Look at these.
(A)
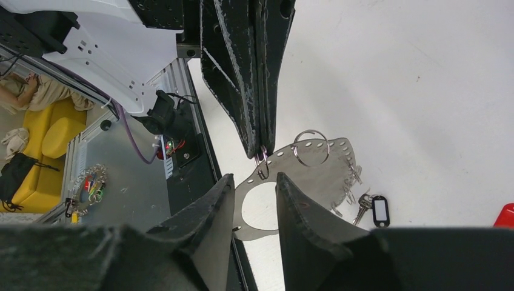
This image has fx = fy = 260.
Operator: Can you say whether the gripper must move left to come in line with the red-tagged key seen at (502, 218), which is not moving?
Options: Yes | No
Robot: No
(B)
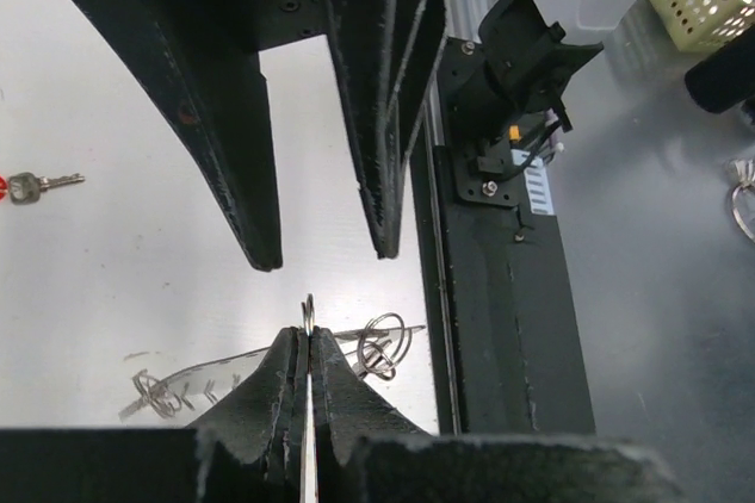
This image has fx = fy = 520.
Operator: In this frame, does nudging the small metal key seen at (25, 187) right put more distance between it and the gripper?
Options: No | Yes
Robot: No
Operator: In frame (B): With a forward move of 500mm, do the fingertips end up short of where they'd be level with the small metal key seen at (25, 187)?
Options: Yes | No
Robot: No
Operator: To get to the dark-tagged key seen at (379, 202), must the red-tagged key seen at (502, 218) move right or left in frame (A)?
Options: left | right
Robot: left
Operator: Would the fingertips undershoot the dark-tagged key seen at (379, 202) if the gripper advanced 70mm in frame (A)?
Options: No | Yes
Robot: Yes
